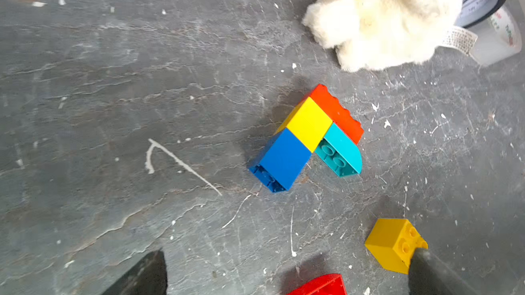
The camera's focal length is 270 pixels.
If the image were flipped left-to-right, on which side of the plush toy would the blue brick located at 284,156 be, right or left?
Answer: Right.
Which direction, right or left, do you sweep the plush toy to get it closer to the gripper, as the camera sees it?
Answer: Left.
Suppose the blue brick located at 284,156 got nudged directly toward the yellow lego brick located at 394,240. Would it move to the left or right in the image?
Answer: Right.
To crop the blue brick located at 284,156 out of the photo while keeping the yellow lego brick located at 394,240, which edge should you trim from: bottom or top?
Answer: Top.
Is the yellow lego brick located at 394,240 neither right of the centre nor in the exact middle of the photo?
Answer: No.
